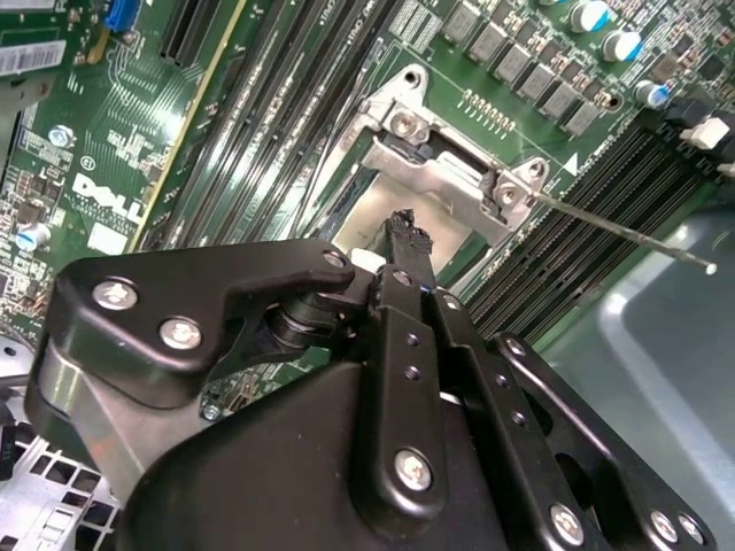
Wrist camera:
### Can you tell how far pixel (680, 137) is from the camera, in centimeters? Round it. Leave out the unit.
15

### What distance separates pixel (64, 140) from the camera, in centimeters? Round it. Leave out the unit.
16

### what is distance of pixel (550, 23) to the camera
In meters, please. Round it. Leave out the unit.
0.14

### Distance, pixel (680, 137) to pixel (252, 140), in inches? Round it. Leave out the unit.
6

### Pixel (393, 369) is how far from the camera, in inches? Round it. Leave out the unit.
3

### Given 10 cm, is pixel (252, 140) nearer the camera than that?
No.

